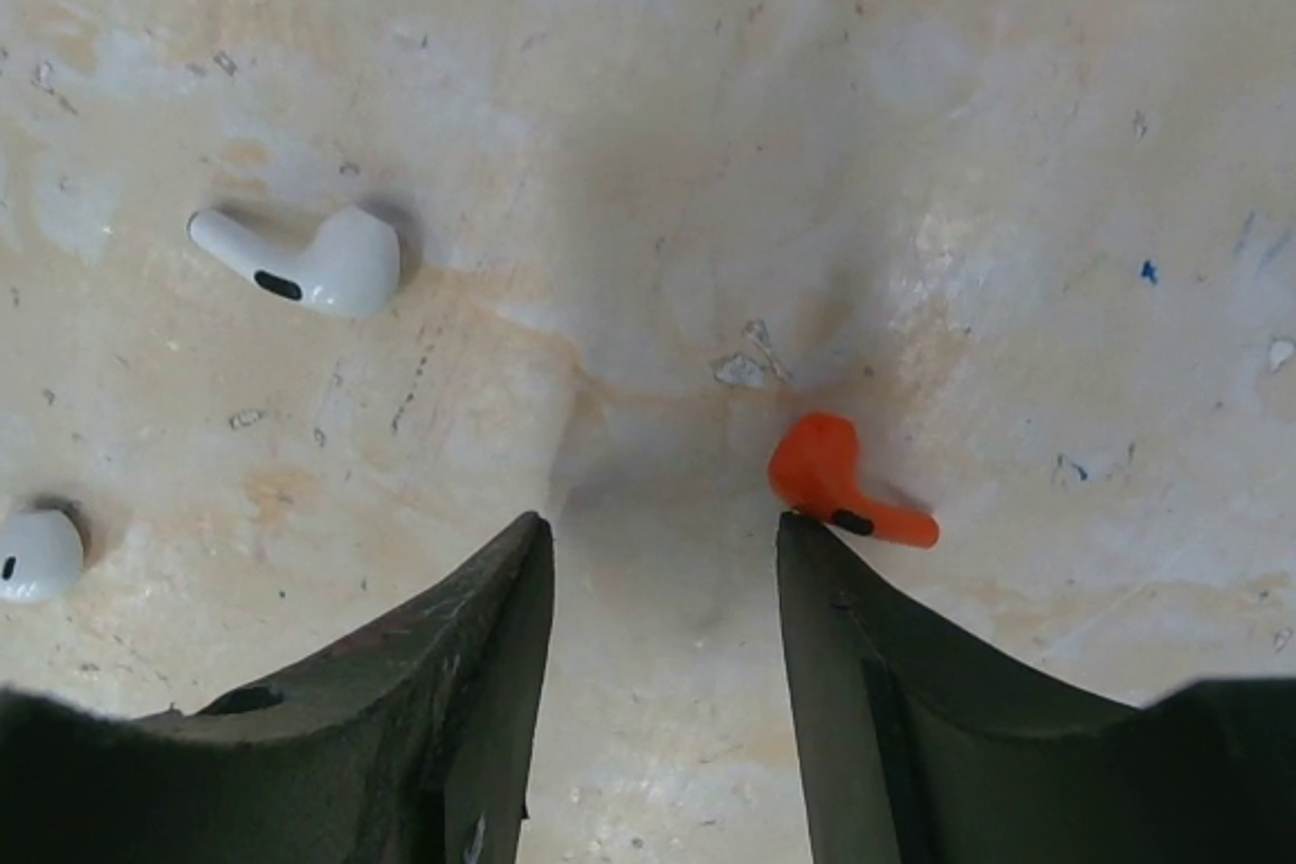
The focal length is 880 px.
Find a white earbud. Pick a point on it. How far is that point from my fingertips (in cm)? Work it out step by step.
Where the fingertips would meet: pixel (669, 528), depth ≈ 14.9 cm
White earbud: pixel (344, 272), depth ≈ 12.8 cm
Forward = object depth − fingertip depth = 12.8 − 14.9 = -2.1 cm
Right of the fingertips ≈ -4.7 cm
Down from the fingertips ≈ -4.0 cm
Total distance = √(forward² + right² + down²) = √((-2.1)² + (-4.7)² + (-4.0)²) = 6.5 cm
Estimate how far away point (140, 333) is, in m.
0.146
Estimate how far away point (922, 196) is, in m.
0.130
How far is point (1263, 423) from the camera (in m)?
0.141
